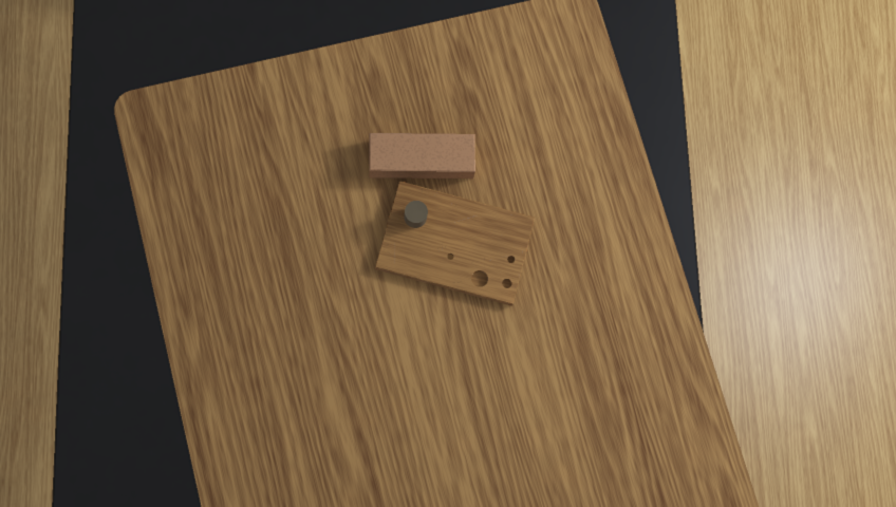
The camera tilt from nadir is 13 degrees.
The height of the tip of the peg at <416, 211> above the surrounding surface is 1.8 cm.
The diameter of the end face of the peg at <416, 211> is 1.9 cm.
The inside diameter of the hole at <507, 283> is 0.8 cm.
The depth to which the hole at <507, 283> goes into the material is 0.4 cm.
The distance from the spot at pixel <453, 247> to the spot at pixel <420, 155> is 8.3 cm.
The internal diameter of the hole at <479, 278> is 1.4 cm.
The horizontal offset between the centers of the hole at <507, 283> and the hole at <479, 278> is 2.3 cm.
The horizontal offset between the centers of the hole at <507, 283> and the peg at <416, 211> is 9.5 cm.
